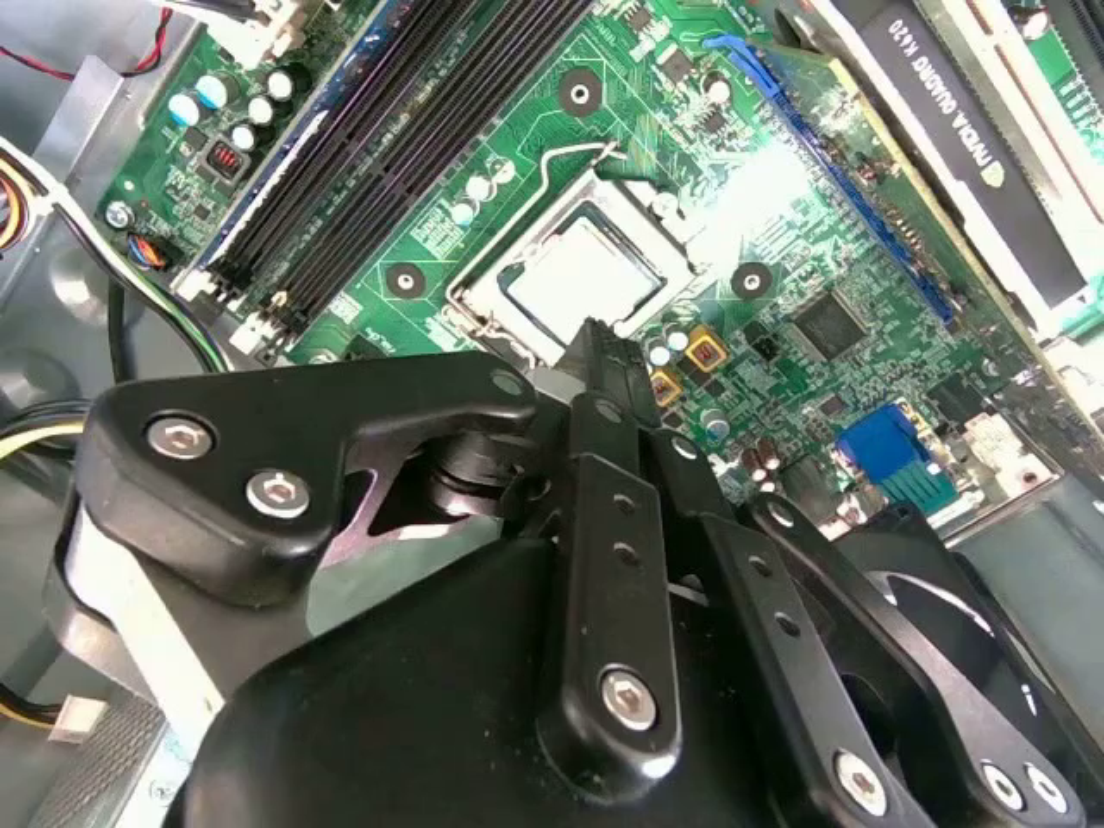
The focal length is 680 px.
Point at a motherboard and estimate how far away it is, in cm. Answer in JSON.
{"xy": [451, 173], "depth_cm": 19.4}
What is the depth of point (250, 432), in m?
0.080
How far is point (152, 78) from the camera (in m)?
0.190
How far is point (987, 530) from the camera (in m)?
0.204
